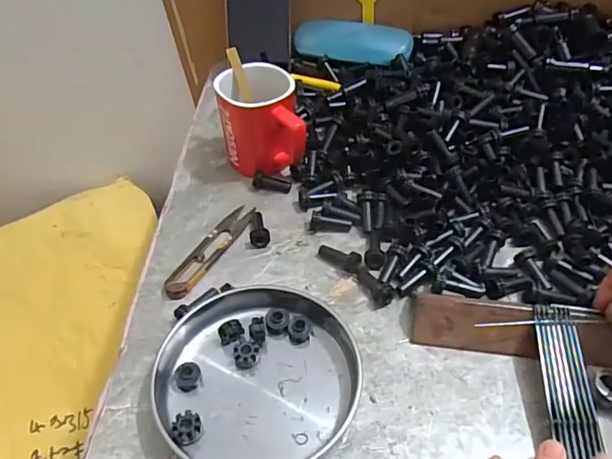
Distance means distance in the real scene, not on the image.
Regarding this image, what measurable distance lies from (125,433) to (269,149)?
294 millimetres

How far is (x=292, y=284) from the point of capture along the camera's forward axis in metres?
0.432

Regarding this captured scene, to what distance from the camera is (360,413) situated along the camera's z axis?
1.143ft

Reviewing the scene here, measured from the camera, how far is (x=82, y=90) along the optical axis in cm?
92.1

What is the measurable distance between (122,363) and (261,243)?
0.154m

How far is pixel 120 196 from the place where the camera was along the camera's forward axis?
844mm

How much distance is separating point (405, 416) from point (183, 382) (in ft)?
0.518

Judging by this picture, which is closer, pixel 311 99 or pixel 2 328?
pixel 311 99

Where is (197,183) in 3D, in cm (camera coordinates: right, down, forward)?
(-11.4, -4.8, 52.9)

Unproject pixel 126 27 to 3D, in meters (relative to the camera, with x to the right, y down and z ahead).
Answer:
(-0.326, -0.365, 0.910)

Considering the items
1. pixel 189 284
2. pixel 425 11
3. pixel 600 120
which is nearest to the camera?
pixel 189 284

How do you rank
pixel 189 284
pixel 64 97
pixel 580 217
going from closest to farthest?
1. pixel 189 284
2. pixel 580 217
3. pixel 64 97

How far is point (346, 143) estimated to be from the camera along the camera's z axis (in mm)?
544

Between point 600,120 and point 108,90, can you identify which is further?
point 108,90

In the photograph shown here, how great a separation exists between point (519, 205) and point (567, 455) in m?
0.233

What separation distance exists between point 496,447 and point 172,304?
26.6 cm

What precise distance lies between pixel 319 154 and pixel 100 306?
1.534 feet

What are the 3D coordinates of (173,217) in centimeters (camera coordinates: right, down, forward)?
(-13.0, -1.2, 49.0)

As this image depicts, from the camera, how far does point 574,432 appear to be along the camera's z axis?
32.1cm

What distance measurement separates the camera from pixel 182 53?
2.380 ft

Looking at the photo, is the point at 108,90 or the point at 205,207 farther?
the point at 108,90

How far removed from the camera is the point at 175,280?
0.428 metres

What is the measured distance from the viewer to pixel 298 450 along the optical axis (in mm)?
332
